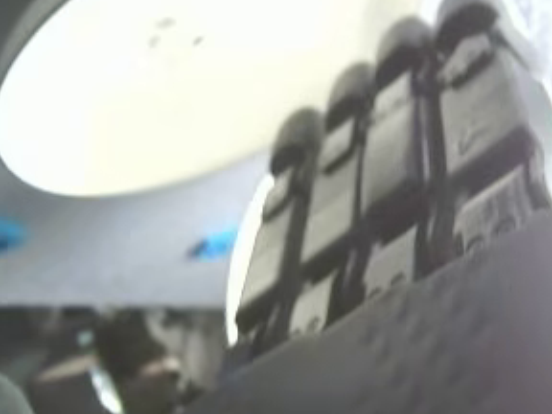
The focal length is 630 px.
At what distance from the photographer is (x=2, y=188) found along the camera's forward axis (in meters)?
0.316

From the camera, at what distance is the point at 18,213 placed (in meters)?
0.344

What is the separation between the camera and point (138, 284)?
566mm

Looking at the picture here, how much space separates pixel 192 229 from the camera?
0.500m

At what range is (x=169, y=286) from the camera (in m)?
0.625

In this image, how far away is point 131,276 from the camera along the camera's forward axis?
537mm
